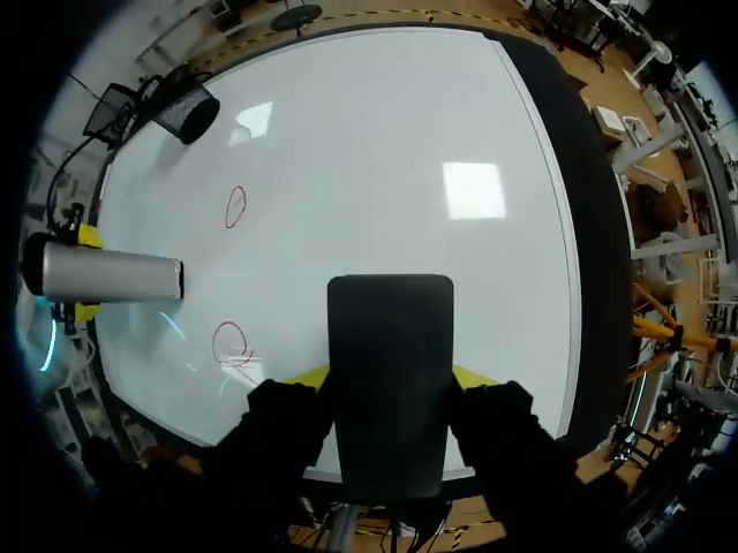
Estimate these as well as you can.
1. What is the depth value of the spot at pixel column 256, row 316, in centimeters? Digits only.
20.8
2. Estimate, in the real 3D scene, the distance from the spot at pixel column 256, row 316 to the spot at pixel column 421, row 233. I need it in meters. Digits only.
0.171
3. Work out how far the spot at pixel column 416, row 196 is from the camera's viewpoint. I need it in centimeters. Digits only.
20.4
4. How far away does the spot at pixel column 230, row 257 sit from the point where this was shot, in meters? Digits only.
0.211
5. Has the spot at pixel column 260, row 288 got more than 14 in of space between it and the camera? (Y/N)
N
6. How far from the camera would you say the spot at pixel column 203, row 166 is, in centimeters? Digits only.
21.9
